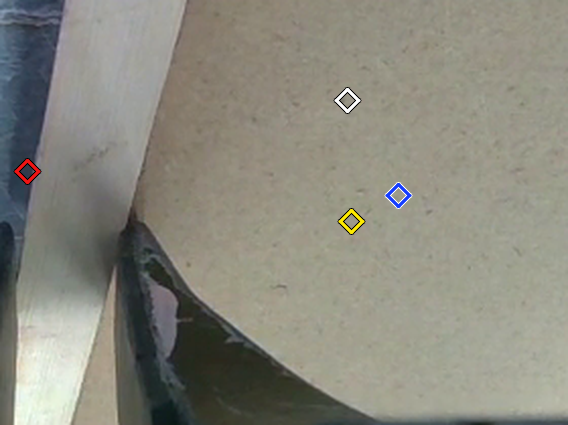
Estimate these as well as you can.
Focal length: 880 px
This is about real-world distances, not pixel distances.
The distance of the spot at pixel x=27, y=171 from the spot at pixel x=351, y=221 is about 57 millimetres.
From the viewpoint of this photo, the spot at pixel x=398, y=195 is 154 millimetres away.
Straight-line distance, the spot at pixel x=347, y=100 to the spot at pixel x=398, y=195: 22 millimetres.
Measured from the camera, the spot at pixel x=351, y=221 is 157 millimetres away.
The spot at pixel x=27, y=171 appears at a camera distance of 150 millimetres.
